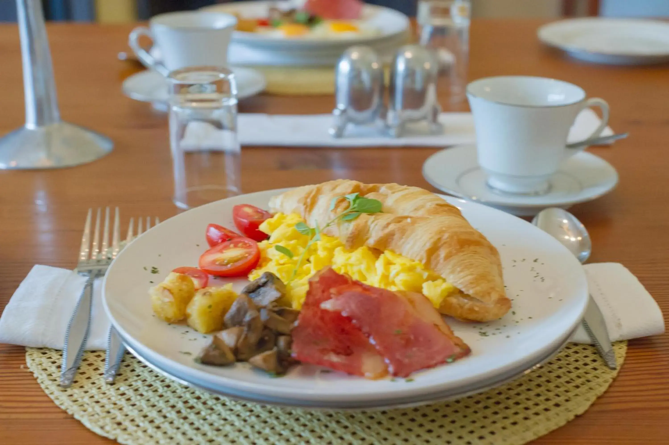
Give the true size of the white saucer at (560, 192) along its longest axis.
5.8 in
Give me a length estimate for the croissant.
5.6 in
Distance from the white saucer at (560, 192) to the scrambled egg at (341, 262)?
9.6 in
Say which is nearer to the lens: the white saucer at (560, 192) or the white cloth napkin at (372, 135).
the white saucer
